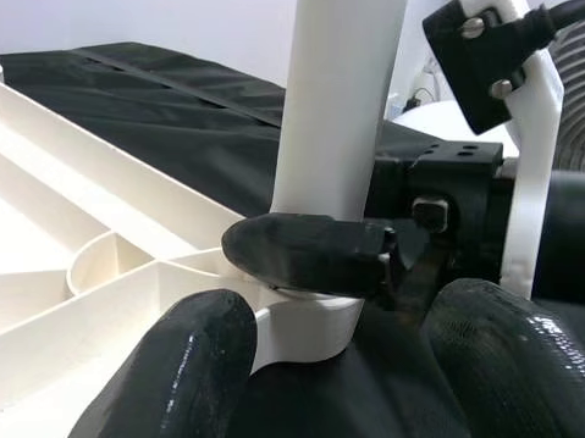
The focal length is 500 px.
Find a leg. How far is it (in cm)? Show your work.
Position in the image: (340, 103)
Endpoints: (288, 89), (385, 101)
Apparent size = √((385 - 288)² + (101 - 89)²) = 98 px
True size ≈ 3.2 cm
Distance from the camera = focal length · true size / apparent size = 500 · 3.2 / 98 = 16.3 cm
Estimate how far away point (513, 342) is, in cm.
7.0
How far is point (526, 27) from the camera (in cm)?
12.6
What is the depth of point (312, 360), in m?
0.195
